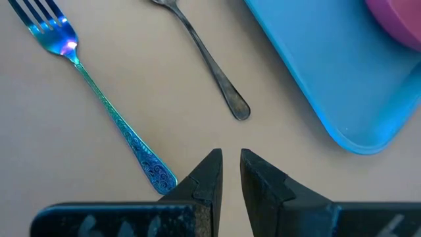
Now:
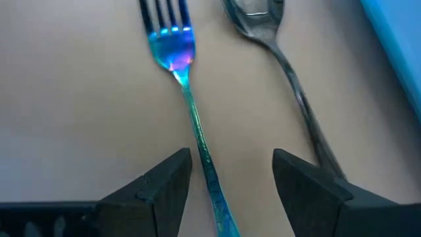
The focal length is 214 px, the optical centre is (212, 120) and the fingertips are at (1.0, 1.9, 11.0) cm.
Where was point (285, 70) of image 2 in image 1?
[188, 28]
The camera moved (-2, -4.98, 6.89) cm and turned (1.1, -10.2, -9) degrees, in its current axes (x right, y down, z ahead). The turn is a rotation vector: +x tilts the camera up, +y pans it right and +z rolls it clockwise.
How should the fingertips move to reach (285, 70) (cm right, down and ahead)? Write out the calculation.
In image 1: (188, 28)
Lens distortion: small
With the camera's turn undone = (188, 28) rotated by (-1.1, 10.2, 9) degrees = (240, 33)
Shift in x = 240 - 285 = -45 px
Pixels from centre = 240 - 212 = 28 px
Depth = (focal length * move right - pixels from centre * move ahead) / shift = (214 * (-2) - 28 * 6.89) / (-45) = (-428 - 192.92) / (-45) = -620.92 / (-45) = 13.8 cm
Right of the camera = (x - centre x) * depth / focal length = (285 - 212) * 13.8 / 214 = 4.7 cm
Down from the camera = (y - centre y) * depth / focal length = (70 - 120) * 13.8 / 214 = -3.2 cm
From the fingertips = (right, down, depth) - fingertips = (4.7, -3.2, 13.8) - (1.0, 1.9, 11.0) = (3.7, -5.1, 2.8) cm
Between the fingers? no
